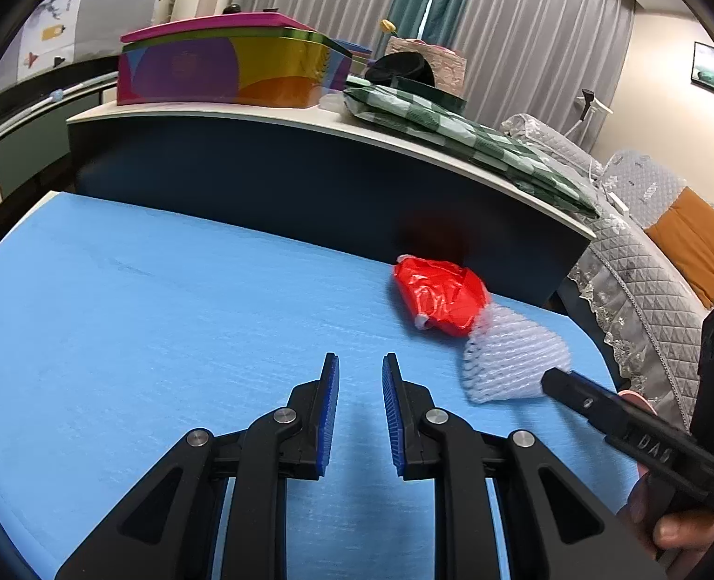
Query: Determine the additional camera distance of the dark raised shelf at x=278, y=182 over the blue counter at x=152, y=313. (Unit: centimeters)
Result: 5.6cm, approximately.
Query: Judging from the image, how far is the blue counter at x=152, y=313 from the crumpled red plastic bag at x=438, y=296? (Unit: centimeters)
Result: Straight line: 19.1cm.
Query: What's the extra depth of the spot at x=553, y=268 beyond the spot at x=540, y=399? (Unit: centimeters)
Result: It's 5.2cm deeper.
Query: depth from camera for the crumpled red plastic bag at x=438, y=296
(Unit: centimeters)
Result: Somewhere near 18.9cm.
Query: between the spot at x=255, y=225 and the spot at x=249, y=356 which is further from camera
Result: The spot at x=255, y=225 is farther.
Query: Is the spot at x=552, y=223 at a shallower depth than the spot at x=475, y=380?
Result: no
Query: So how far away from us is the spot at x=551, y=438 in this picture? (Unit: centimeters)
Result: Somewhere near 15.3cm.
